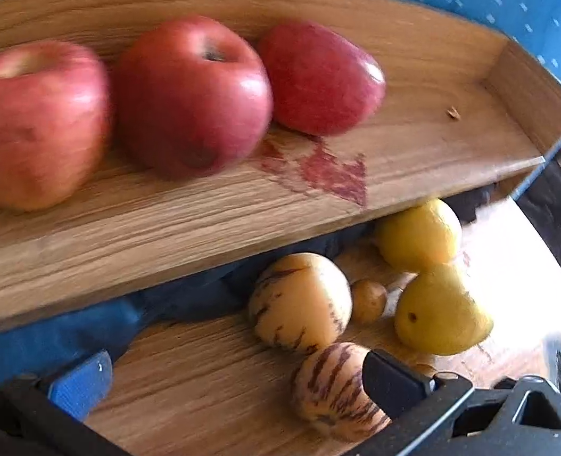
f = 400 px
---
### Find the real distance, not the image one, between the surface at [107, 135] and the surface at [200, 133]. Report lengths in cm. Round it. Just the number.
3

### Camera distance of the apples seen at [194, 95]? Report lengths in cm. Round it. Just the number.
14

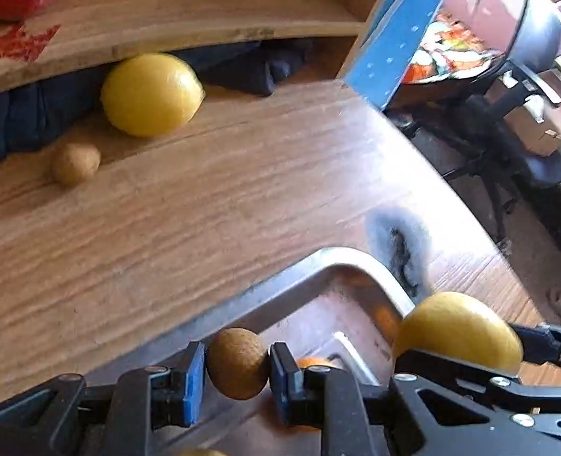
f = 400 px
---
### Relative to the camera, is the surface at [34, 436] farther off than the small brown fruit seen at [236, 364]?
no

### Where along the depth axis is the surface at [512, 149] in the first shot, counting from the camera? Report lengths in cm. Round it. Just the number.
31

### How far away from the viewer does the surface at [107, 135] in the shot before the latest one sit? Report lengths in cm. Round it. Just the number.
14

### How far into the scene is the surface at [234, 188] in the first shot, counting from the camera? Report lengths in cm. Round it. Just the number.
17

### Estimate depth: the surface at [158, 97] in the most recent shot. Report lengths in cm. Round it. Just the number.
21

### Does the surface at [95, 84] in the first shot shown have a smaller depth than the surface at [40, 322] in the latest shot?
yes

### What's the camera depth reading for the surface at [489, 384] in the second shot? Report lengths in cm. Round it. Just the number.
11

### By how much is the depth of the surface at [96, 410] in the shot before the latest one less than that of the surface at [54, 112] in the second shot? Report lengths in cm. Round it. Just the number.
5

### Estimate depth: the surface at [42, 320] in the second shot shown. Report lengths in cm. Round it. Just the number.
16

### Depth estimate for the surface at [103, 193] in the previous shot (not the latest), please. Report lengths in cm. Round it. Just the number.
15

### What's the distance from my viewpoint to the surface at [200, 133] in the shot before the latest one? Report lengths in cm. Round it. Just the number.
14

